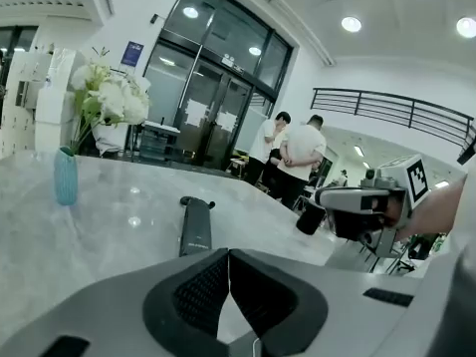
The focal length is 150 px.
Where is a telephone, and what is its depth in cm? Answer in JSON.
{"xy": [194, 227], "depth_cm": 27.0}
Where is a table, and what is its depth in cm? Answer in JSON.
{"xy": [116, 241], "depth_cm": 22.5}
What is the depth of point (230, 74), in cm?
315.8
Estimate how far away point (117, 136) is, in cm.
222.9
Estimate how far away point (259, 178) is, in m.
2.329
